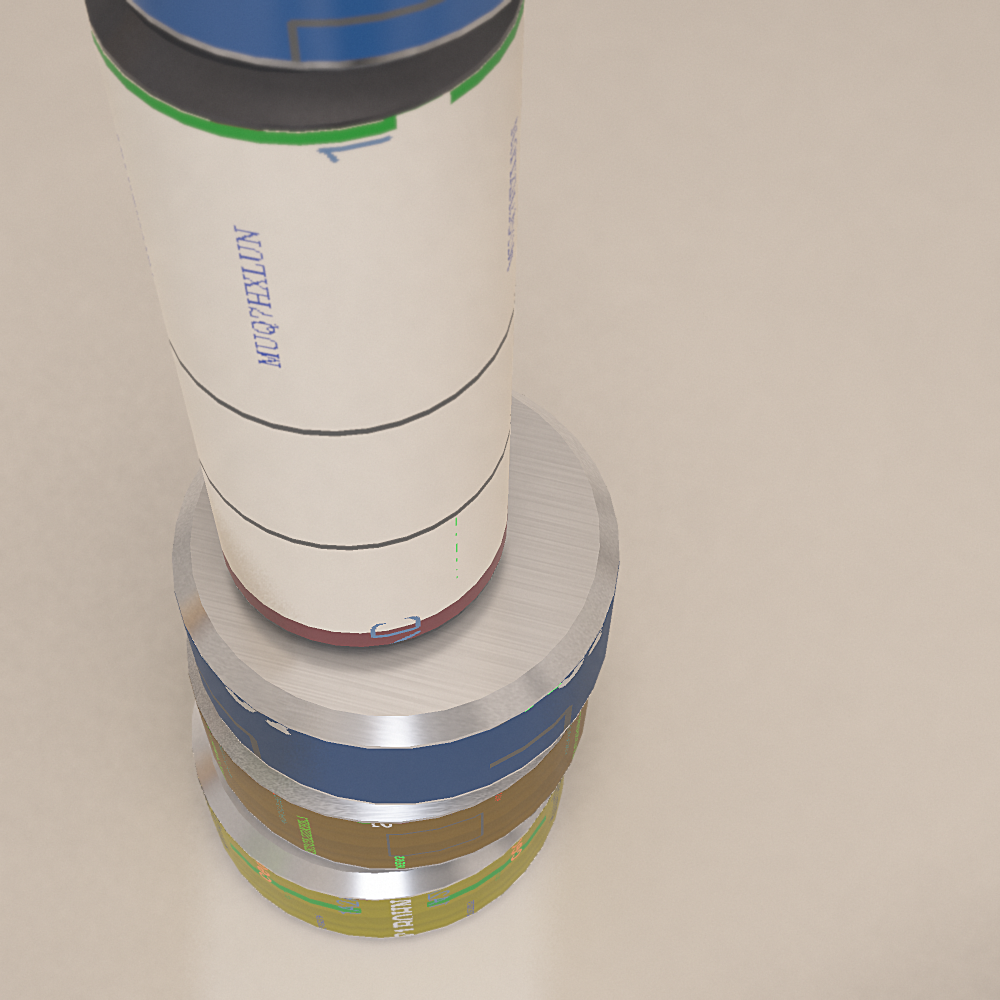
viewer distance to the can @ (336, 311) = 208 mm
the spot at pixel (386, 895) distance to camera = 342 mm
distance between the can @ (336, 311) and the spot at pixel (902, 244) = 315 mm
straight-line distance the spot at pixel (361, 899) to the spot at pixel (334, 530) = 120 mm
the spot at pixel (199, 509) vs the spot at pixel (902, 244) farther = The spot at pixel (902, 244)
